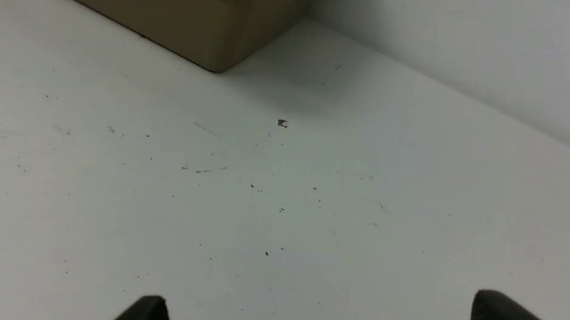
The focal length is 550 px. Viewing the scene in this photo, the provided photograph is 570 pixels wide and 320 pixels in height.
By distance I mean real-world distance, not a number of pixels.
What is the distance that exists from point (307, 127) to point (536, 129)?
266 millimetres

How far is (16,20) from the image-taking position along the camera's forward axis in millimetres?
429

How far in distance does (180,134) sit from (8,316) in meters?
0.169

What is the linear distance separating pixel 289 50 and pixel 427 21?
146mm

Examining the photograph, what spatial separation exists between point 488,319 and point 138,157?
28.1 centimetres

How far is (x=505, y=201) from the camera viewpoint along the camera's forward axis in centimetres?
43.7

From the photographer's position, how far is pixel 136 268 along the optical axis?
28.4 cm

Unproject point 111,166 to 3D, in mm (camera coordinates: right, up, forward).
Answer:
(-104, -4, 337)

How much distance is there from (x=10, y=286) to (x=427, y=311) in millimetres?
221

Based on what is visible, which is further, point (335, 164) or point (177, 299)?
point (335, 164)

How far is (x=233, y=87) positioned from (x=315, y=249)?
0.567 ft

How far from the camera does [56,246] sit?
0.922ft

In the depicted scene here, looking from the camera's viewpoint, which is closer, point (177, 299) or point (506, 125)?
point (177, 299)

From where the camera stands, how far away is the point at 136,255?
0.290 m

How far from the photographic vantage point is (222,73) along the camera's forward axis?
459 mm

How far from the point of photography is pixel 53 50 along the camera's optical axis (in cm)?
41.3

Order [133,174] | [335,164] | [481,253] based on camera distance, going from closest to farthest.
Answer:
[133,174] < [481,253] < [335,164]

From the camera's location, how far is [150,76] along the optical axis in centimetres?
42.5

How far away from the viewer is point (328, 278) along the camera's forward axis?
0.317 m

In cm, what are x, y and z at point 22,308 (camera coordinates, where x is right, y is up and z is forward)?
(-11.8, -6.7, 25.0)

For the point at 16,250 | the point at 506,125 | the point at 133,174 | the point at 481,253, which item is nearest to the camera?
the point at 16,250

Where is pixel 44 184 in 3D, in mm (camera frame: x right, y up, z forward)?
(-132, -14, 311)

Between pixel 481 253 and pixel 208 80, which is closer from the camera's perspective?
pixel 481 253
